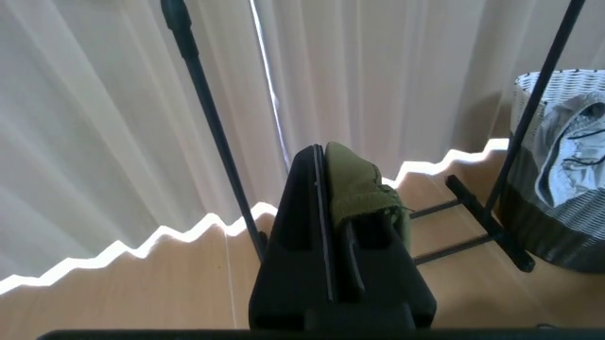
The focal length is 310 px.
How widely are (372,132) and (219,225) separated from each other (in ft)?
2.101

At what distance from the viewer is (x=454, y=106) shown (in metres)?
1.028

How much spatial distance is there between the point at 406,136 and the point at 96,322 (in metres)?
1.184

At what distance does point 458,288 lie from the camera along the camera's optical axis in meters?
0.876

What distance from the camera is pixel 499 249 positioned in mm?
938

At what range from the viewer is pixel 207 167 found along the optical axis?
37.02 inches

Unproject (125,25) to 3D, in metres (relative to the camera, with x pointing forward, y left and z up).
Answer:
(0.669, 0.380, 0.310)

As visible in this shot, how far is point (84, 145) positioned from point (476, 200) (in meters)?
1.229

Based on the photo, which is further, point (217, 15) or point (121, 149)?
point (121, 149)

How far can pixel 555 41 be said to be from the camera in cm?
62.4

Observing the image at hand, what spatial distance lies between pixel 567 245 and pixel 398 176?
53.0 cm

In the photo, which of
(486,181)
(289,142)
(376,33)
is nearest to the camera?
(376,33)

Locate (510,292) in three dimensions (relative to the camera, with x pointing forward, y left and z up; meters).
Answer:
(0.850, -0.594, -0.350)

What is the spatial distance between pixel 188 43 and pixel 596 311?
1.137m

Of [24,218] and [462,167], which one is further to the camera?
[462,167]

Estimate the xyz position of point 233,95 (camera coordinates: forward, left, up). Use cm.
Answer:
(85.3, 18.0, 20.0)

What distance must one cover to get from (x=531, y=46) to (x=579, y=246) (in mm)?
608

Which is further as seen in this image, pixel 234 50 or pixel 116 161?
pixel 116 161

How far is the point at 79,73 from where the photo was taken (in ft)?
2.307

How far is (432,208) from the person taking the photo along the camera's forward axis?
1.071m

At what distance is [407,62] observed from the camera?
2.902 ft

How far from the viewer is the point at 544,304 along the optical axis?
0.816 m

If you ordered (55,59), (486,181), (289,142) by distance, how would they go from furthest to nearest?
(486,181), (289,142), (55,59)
